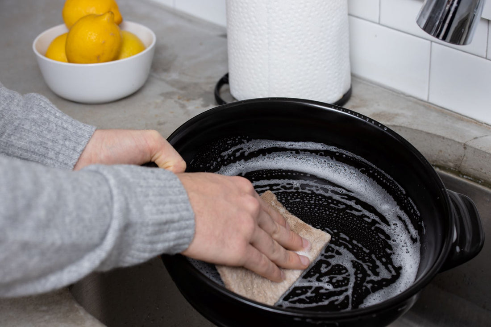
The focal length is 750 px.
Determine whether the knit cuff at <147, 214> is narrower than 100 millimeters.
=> Yes.
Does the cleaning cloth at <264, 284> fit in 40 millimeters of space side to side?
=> No.
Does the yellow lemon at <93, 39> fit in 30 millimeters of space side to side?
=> No.
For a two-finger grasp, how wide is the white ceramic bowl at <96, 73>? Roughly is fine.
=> 142 millimeters.
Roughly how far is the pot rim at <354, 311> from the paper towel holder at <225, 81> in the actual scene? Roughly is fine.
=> 488 millimeters.
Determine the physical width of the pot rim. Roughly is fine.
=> 251 millimeters.
